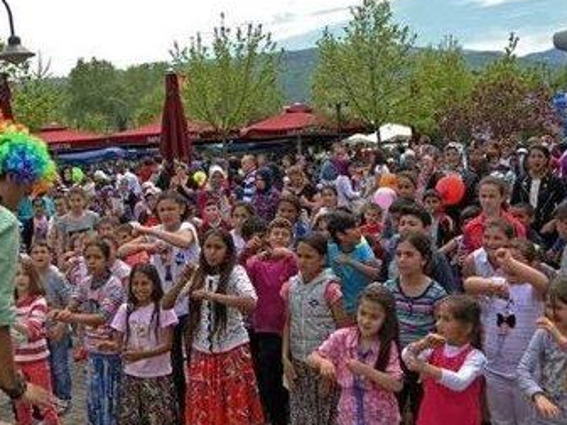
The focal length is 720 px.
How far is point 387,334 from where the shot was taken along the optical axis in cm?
413

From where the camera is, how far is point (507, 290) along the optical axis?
4467mm

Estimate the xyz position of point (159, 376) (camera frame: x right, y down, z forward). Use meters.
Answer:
(-0.87, 1.16, 5.02)

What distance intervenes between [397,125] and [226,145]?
10424 mm

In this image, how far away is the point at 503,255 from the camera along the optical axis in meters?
4.36

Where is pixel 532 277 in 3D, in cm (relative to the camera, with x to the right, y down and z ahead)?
(140, 37, 431)

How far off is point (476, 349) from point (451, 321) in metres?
0.23

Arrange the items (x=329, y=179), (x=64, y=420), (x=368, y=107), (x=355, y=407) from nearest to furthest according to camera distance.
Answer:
(x=355, y=407)
(x=64, y=420)
(x=329, y=179)
(x=368, y=107)

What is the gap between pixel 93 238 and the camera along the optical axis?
5.91m

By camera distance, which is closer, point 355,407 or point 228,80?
point 355,407

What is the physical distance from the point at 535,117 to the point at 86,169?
19300 mm

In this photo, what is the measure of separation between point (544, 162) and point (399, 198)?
7.86ft

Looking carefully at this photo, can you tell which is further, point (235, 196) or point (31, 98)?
point (31, 98)

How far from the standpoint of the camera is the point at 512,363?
457 cm

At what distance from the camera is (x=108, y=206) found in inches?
560

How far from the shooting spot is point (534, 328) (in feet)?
14.8

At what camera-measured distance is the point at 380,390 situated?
13.5 feet

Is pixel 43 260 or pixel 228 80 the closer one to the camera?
pixel 43 260

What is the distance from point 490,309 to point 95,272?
2.93 meters

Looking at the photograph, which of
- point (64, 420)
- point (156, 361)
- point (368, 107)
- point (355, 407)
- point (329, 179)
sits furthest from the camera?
point (368, 107)

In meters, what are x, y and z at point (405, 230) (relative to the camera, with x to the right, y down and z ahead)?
(0.83, 0.12, 5.11)

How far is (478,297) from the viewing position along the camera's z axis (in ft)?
15.5

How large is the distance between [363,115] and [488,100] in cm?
551
